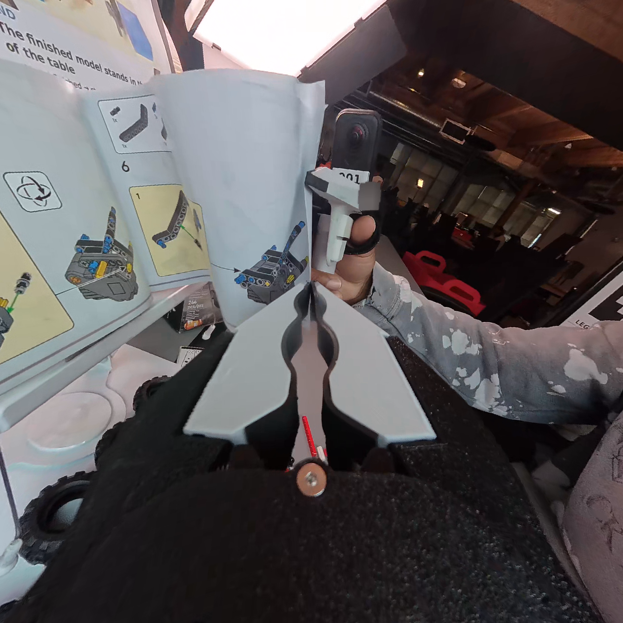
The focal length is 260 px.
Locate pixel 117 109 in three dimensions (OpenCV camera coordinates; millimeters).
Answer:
(-128, -134, 172)

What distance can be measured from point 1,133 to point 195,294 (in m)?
0.276

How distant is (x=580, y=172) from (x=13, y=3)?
739.5cm

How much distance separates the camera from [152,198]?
20.3 cm

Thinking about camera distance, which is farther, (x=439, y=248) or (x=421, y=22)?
(x=439, y=248)

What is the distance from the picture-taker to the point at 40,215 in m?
0.126

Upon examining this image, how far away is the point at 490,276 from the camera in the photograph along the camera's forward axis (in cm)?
130.5

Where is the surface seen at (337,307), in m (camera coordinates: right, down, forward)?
(0.011, -0.002, 0.112)

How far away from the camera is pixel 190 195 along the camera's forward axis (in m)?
0.142

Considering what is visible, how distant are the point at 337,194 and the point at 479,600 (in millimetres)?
166

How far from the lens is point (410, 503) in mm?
48

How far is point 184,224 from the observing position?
0.224 metres

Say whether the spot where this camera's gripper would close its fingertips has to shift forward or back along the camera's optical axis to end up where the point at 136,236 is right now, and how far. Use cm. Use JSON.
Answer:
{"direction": "forward", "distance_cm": 4.2}

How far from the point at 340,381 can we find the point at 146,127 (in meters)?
0.225

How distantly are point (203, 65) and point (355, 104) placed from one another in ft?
19.010

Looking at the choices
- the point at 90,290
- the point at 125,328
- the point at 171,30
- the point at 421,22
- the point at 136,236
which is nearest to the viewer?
the point at 90,290

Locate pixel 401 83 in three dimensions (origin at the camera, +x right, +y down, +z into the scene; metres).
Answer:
(1.721, -4.357, 4.996)

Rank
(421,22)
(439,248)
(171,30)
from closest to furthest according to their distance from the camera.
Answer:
(171,30) < (421,22) < (439,248)

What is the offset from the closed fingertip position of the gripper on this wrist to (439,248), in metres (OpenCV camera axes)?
(2.074, -1.016, 4.093)

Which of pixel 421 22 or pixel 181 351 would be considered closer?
pixel 181 351

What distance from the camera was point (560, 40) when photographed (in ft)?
8.859

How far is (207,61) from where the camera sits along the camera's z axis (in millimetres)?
421

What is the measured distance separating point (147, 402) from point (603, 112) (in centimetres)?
492.0

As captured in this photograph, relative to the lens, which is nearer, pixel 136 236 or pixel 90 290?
pixel 90 290

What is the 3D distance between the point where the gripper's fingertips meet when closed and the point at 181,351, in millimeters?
308

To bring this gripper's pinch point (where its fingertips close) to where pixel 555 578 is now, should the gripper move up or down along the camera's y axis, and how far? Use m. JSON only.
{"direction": "down", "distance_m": 0.058}

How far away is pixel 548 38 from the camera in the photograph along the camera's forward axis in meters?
2.705
